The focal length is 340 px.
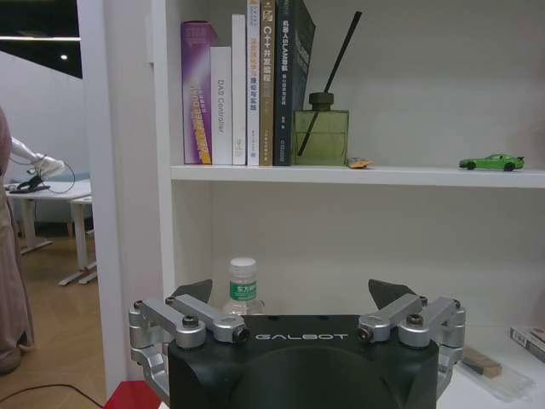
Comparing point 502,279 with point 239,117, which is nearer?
point 239,117

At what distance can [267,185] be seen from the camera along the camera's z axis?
2.281 ft

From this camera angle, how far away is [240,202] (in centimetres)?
70.5

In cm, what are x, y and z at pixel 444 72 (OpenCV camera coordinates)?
(32.9, -26.5, 64.3)

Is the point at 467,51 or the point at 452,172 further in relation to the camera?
the point at 467,51

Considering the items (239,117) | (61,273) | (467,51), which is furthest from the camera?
(61,273)

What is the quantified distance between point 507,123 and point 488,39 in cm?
16.3

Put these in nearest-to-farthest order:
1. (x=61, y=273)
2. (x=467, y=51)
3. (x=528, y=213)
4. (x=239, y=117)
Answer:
(x=239, y=117) < (x=467, y=51) < (x=528, y=213) < (x=61, y=273)

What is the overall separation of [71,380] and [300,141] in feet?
5.84

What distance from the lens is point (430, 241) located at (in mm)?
703

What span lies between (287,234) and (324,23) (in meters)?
0.42

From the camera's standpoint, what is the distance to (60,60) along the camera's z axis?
4.25 m

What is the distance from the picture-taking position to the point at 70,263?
3.19 m

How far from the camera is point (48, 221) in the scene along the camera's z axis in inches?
162.16

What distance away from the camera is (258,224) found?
712mm

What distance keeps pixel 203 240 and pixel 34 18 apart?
501.6cm

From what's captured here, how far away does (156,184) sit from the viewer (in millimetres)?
713

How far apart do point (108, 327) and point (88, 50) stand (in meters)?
0.60

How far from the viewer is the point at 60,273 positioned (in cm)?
297.8

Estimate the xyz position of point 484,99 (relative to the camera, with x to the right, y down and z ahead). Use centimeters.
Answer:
(40.9, -21.4, 64.9)

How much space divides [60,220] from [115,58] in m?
4.16

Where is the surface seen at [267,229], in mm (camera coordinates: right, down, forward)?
(-13, 43, 713)

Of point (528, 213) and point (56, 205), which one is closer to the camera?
point (528, 213)
